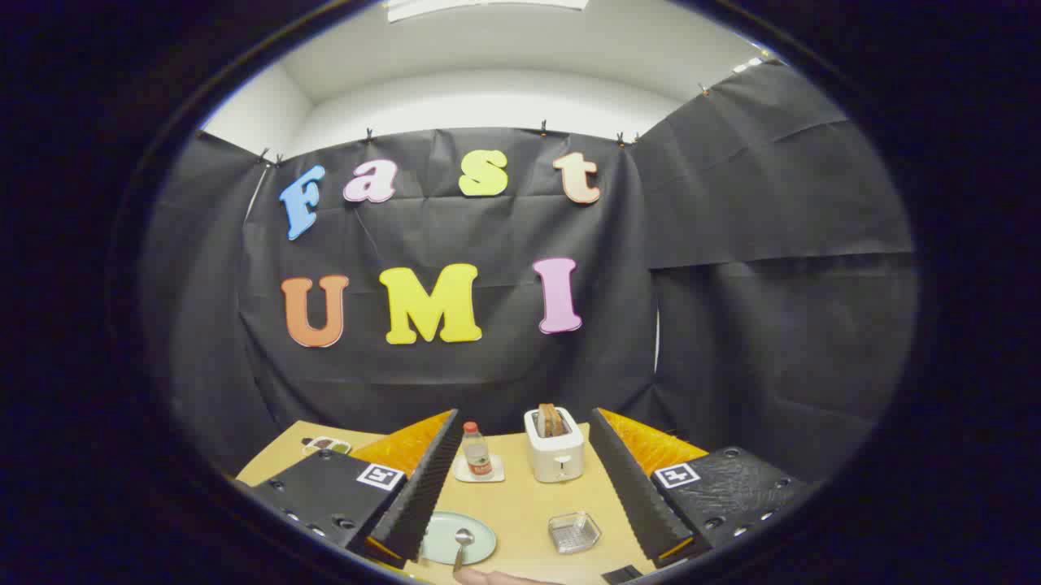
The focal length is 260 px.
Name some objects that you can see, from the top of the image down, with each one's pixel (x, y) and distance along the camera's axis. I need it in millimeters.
colorful foam letter: [573, 166]; 1028 mm
colorful foam letter: [484, 175]; 953 mm
colorful foam letter: [372, 183]; 832 mm
colorful foam letter: [450, 296]; 899 mm
colorful foam letter: [560, 316]; 968 mm
bottle with red cap: [476, 452]; 499 mm
white toaster: [553, 459]; 484 mm

